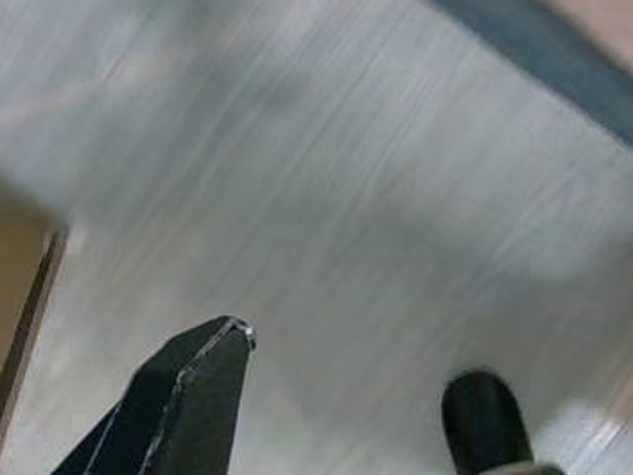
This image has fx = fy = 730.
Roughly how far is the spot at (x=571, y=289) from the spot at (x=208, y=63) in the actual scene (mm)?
Approximately 375 mm.
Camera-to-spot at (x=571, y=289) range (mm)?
Approximately 612 mm.
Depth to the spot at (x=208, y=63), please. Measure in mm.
Approximately 669 mm.
